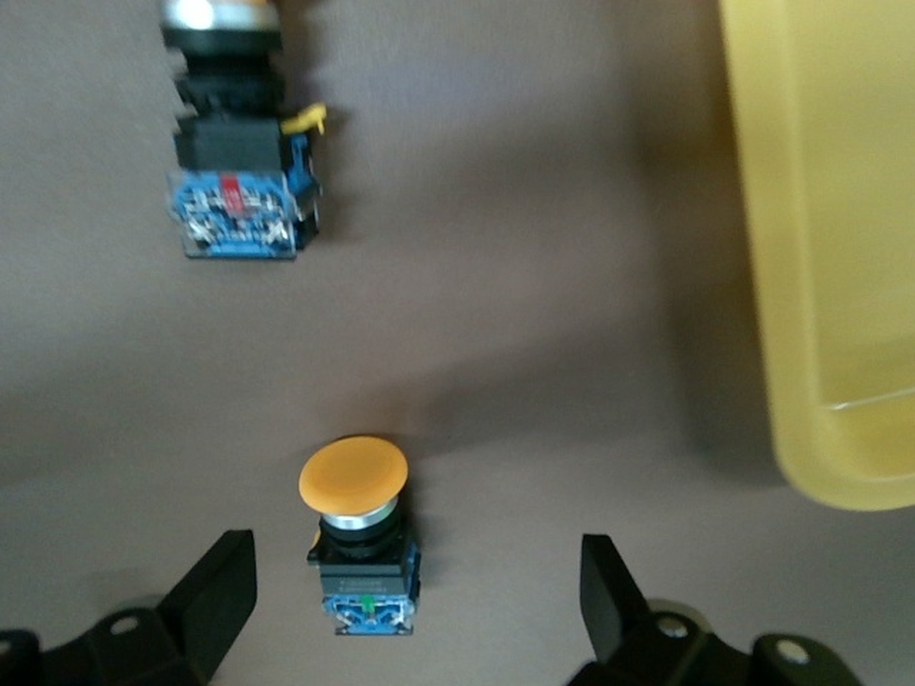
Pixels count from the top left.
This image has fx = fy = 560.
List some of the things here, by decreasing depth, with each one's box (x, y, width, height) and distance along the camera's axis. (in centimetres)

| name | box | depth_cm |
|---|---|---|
| yellow plastic bin | [721, 0, 194, 510] | 16.0 |
| blue black electrical switch | [162, 0, 164, 259] | 15.0 |

